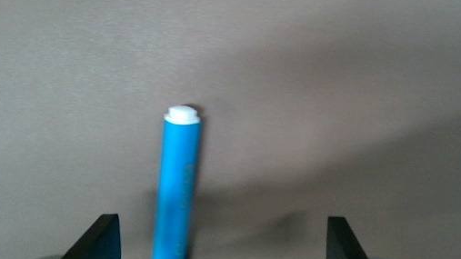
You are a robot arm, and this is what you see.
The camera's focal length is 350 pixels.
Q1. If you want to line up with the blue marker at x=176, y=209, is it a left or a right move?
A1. left

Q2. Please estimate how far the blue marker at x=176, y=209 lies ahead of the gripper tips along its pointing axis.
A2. about 0.007 m

